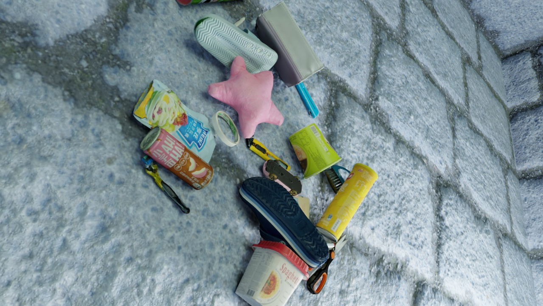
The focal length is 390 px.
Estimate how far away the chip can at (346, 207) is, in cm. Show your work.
Edge pixels: (369, 167), (324, 236)
Actual span across the view ~ 22.0 cm
Span in pixels = sqrt((369 - 324)**2 + (236 - 167)**2) = 82 px
Depth = focal length * actual span / span in pixels = 390 * 22.0 / 82 = 104.6 cm
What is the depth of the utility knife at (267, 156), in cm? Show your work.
Edge pixels: (245, 139), (288, 170)
Actual span across the view ~ 13.2 cm
Span in pixels = sqrt((288 - 245)**2 + (170 - 139)**2) = 53 px
Depth = focal length * actual span / span in pixels = 390 * 13.2 / 53 = 97.1 cm
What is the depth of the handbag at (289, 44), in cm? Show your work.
Edge pixels: (264, 11), (305, 79)
Actual span across the view ~ 21.0 cm
Span in pixels = sqrt((305 - 264)**2 + (79 - 11)**2) = 79 px
Depth = focal length * actual span / span in pixels = 390 * 21.0 / 79 = 103.7 cm
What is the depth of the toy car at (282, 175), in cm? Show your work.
Edge pixels: (263, 163), (300, 192)
Actual span across the view ~ 11.7 cm
Span in pixels = sqrt((300 - 263)**2 + (192 - 163)**2) = 47 px
Depth = focal length * actual span / span in pixels = 390 * 11.7 / 47 = 97.1 cm
